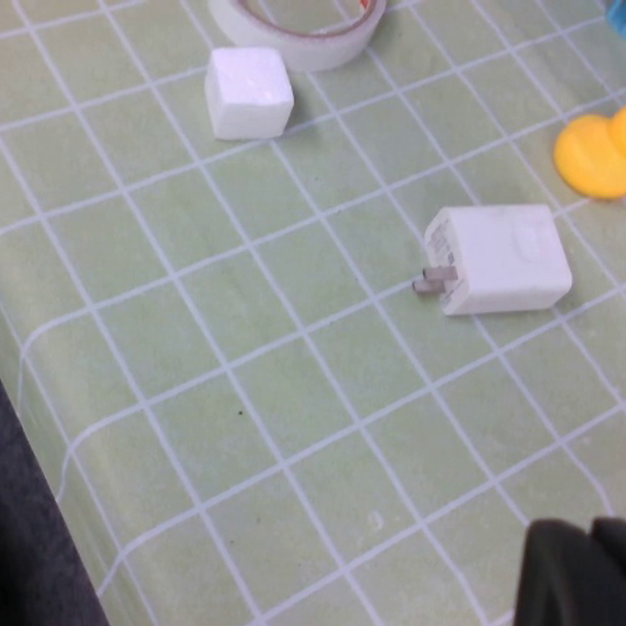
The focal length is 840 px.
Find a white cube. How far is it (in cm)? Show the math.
Location: (249, 93)
Opposite edges: (249, 48), (249, 139)
Size in pixels = 139 - 48 = 91 px
Real size ≈ 4.0 cm
Depth = focal length * real size / size in pixels = 840 * 4.0 / 91 = 36.9 cm
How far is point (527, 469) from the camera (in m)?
0.364
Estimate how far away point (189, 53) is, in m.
0.414
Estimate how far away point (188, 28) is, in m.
0.420
